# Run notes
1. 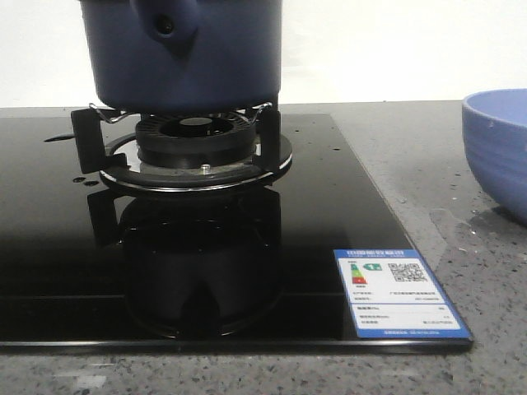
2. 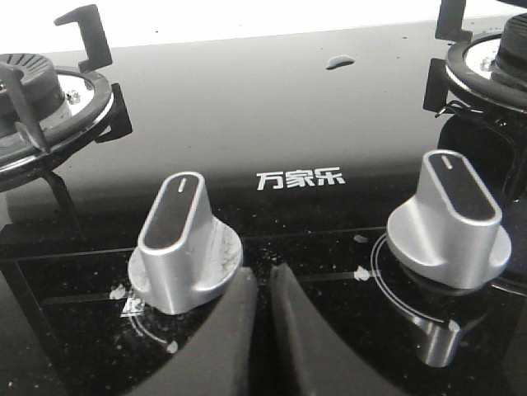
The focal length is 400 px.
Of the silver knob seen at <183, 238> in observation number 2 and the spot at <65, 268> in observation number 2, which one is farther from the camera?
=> The spot at <65, 268> in observation number 2.
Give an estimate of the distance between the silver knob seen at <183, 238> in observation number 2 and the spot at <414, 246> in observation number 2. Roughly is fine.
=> The distance is about 9 cm.
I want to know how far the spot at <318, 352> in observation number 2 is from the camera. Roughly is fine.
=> Roughly 7 cm.
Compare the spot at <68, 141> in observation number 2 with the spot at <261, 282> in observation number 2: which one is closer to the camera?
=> The spot at <261, 282> in observation number 2 is closest.
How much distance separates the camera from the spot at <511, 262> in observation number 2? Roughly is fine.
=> 17 cm or so.
